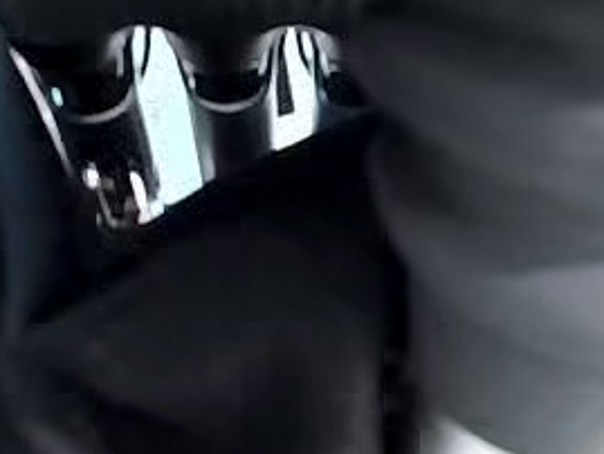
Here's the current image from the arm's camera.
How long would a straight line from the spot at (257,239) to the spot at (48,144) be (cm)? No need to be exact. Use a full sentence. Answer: In the real scene, the spot at (257,239) and the spot at (48,144) are separated by 5 centimeters, point to point.
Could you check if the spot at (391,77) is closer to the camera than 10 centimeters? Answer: yes
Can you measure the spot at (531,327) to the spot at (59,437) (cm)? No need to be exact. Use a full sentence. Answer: The spot at (531,327) and the spot at (59,437) are 7 centimeters apart.
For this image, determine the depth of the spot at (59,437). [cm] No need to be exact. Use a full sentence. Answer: The depth of the spot at (59,437) is 10 centimeters.
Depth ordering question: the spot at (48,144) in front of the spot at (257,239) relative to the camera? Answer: no
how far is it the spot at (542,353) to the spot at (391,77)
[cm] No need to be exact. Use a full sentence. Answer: The spot at (542,353) and the spot at (391,77) are 3 centimeters apart.
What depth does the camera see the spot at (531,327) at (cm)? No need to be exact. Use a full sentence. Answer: Along the camera's viewing axis, the spot at (531,327) is 7 centimeters out.
